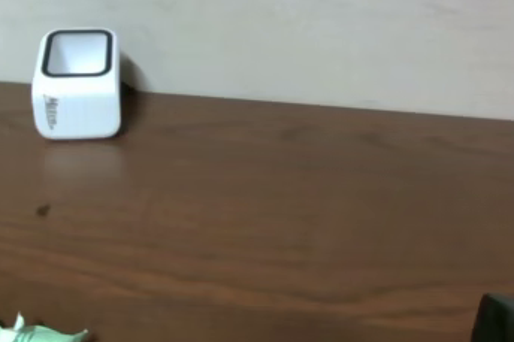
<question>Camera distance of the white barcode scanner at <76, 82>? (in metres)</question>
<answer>0.49 m</answer>
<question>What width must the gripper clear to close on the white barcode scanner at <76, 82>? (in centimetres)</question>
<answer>9 cm</answer>
